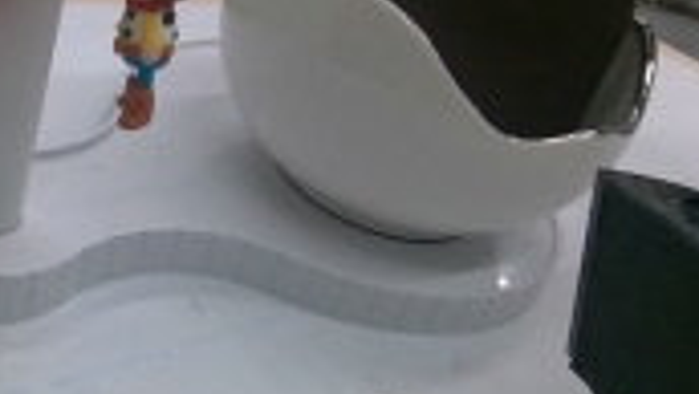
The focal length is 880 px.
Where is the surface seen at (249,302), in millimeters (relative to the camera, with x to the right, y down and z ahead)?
(-29, 30, 253)

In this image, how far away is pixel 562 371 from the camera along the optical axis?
28.7 centimetres

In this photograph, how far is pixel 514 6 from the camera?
0.897 ft

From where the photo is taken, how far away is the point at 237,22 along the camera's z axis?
26.0 cm

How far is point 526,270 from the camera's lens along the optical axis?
1.004 ft

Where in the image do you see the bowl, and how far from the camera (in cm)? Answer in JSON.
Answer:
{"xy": [432, 79], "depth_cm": 23.1}

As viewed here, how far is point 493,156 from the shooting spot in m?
0.24

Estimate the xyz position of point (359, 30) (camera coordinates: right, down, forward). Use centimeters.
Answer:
(0.2, -4.3, 23.1)

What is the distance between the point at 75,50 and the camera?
0.35 m

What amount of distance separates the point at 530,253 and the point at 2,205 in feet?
0.60

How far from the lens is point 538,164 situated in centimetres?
25.2

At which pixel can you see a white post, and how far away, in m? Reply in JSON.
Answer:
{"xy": [14, 79], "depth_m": 0.195}

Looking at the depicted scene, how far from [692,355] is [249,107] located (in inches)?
7.55

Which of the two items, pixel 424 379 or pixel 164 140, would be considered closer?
pixel 424 379

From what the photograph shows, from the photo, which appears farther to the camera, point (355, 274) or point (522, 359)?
point (522, 359)

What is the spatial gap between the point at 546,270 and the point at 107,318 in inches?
6.20

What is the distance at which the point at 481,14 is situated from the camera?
272 mm

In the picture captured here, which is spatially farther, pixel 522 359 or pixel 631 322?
pixel 522 359
